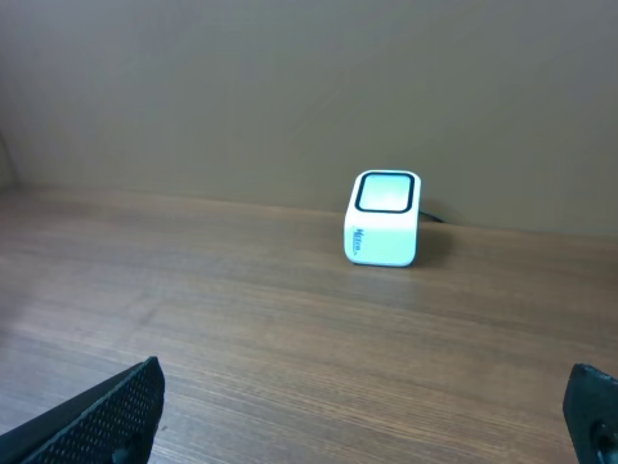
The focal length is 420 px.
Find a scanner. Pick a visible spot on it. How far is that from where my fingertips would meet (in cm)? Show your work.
Where the fingertips would meet: pixel (363, 384), depth ≈ 9.5 cm
Scanner: pixel (384, 215), depth ≈ 51.6 cm
Forward = object depth - fingertip depth = 51.6 - 9.5 = 42.1 cm
Right of the fingertips ≈ 2.5 cm
Down from the fingertips ≈ -5.3 cm
Distance = sqrt(forward^2 + right^2 + down^2) = sqrt(42.1^2 + 2.5^2 + (-5.3)^2) = 42.5 cm
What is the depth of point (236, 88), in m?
0.657
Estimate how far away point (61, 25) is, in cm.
70.8
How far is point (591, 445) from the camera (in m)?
0.085
